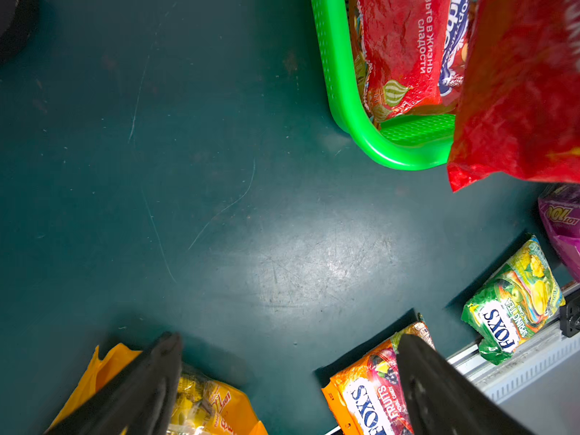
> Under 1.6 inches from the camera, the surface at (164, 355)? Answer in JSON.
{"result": false}
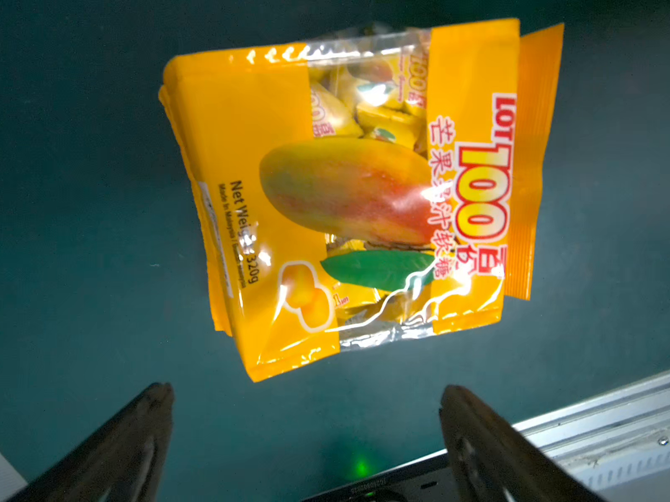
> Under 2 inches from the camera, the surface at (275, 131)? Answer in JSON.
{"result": false}
